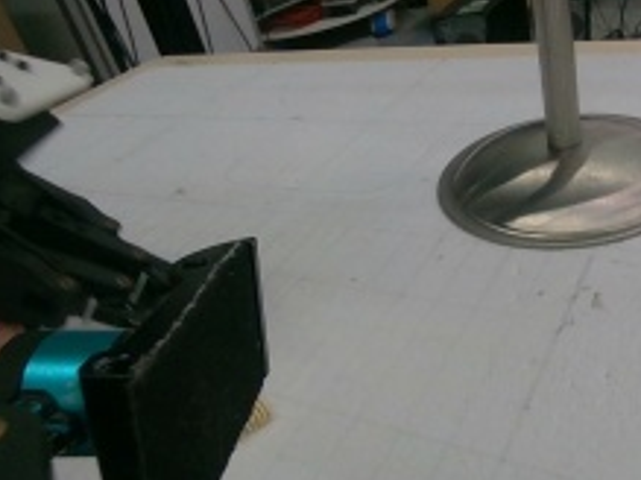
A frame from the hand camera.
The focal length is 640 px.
Depth of the spot at pixel [323, 396] from the viewer? From where the picture was taken, the spot at pixel [323, 396] is about 26.1 cm away.
Depth of the spot at pixel [238, 74] from the viewer? From where the picture was taken, the spot at pixel [238, 74] is about 68.8 cm away.
Depth of the spot at pixel [349, 449] from the viewer? From where the picture was taken, the spot at pixel [349, 449] is about 23.4 cm away.
Depth of the spot at pixel [449, 19] from the viewer? From where the picture was taken, the spot at pixel [449, 19] is about 177.2 cm away.
Depth of the spot at pixel [569, 338] from the viewer? From where the picture was taken, the spot at pixel [569, 338] is about 24.5 cm away.
